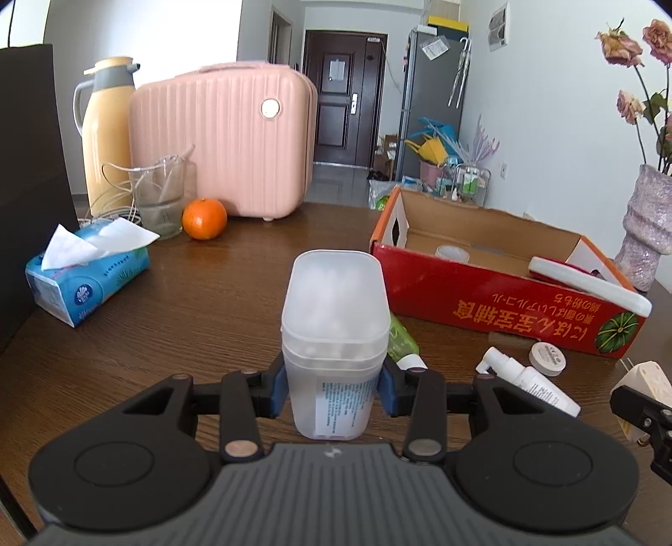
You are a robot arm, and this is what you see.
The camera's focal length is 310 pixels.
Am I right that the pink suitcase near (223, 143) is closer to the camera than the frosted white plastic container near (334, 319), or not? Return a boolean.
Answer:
false
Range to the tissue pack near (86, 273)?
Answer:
0.240 m
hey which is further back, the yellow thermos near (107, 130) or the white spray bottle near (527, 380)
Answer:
the yellow thermos
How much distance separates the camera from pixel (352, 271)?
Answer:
0.136 m
